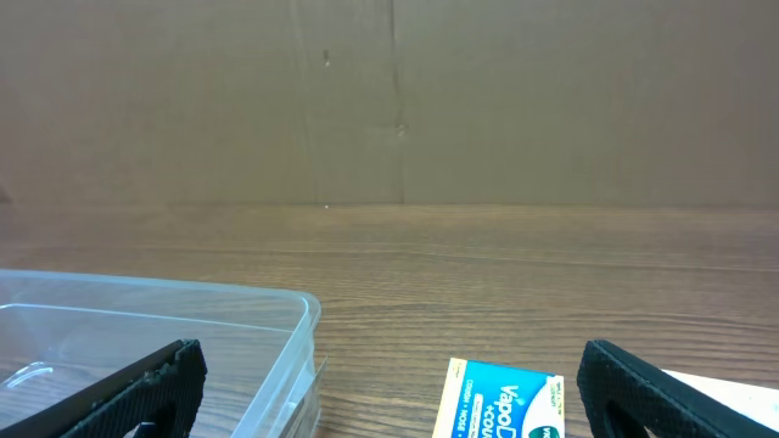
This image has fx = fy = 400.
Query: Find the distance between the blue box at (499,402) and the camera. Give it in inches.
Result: 10.4in.
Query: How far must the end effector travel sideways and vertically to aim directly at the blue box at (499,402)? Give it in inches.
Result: Right 3.0in / down 6.0in.
